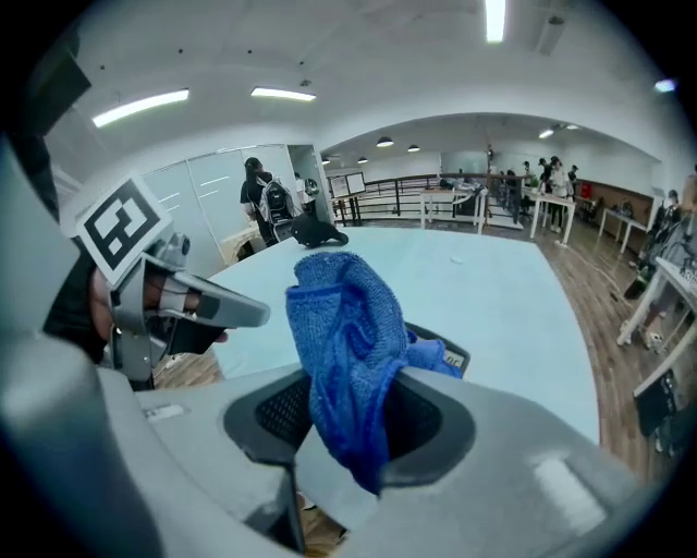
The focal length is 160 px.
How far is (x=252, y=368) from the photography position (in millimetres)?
233

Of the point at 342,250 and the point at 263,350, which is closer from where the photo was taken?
the point at 263,350

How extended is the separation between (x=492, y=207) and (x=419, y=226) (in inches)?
77.65

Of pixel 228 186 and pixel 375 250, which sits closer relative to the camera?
pixel 375 250

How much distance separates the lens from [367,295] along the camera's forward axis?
0.079 meters

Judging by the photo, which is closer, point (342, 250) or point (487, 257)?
point (487, 257)

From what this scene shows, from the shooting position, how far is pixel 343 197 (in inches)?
133.33

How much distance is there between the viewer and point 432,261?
1.390 feet

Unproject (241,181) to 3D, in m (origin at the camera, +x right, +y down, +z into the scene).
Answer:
(-2.175, -1.991, 2.610)

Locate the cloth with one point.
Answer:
(347, 350)

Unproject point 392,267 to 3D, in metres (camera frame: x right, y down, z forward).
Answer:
(0.112, -0.038, 0.434)

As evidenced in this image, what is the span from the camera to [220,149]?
6.891ft

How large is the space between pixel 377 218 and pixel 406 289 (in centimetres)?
424.9

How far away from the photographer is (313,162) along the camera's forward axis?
3817 mm

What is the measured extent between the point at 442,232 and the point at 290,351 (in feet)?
2.143

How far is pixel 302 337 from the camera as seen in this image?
7.6cm

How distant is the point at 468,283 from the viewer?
316 millimetres

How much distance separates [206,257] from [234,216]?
0.961m
